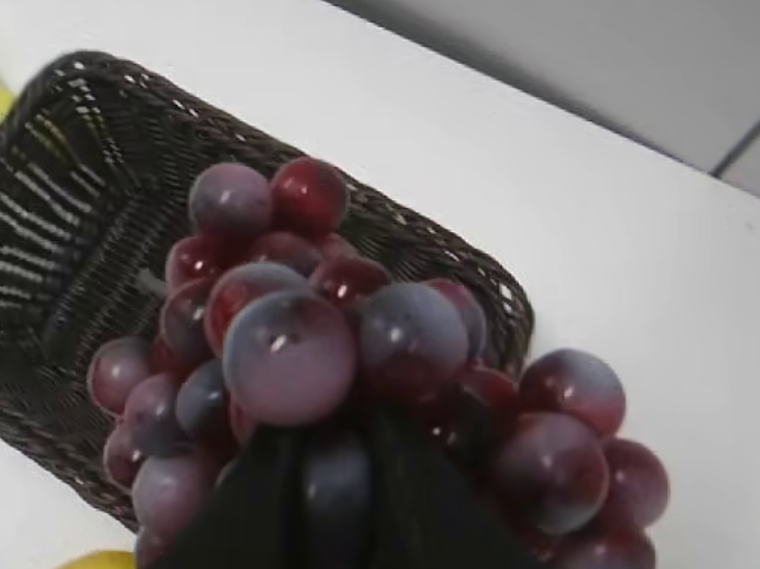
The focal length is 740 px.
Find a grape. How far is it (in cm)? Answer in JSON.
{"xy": [313, 334], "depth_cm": 10.5}
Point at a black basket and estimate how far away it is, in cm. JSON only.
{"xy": [25, 273], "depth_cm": 46.5}
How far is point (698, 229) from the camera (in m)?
0.43
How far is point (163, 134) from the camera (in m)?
0.45
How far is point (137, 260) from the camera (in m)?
0.48
